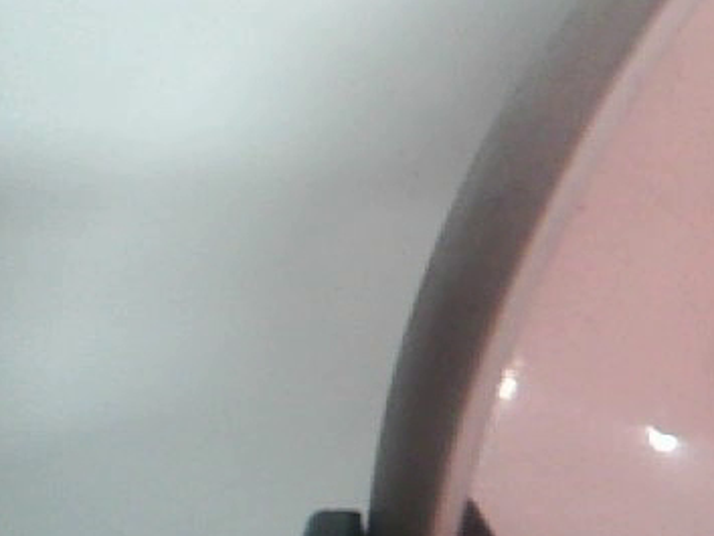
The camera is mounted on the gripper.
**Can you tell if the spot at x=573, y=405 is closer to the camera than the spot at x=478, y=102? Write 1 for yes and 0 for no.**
1

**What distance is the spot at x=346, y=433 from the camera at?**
23.2 centimeters

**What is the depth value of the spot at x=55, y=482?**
19.8 centimeters

